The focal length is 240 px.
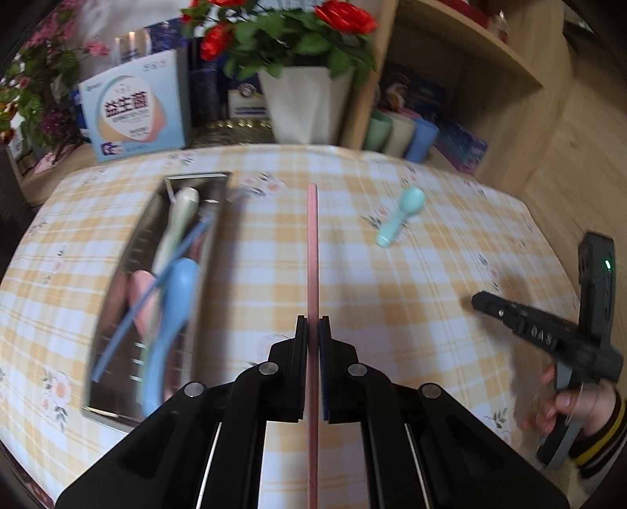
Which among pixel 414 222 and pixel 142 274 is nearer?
pixel 142 274

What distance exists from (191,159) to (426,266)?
412 mm

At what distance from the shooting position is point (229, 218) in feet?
0.917

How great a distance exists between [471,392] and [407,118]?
536mm

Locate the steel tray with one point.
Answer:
(118, 407)

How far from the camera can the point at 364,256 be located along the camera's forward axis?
0.270 m

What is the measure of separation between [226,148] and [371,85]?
28.1 centimetres

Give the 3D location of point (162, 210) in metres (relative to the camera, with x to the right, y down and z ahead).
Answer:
(-0.188, -0.062, 0.257)

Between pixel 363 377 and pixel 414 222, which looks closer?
pixel 363 377

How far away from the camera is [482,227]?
36.0 centimetres

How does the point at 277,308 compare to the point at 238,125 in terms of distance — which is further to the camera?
the point at 238,125

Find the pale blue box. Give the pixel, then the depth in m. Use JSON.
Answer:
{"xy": [135, 114], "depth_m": 0.346}

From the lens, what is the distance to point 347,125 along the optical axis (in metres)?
0.405

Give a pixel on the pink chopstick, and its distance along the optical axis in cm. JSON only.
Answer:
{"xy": [312, 251], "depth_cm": 15.1}

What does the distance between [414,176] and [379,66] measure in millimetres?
219

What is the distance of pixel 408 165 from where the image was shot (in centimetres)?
43.3

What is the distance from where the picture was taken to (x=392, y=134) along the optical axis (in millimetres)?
441

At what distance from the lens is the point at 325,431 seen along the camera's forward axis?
0.152 meters

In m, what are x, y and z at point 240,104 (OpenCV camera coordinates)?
(-0.197, -0.427, 0.540)

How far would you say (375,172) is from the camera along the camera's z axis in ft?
1.282
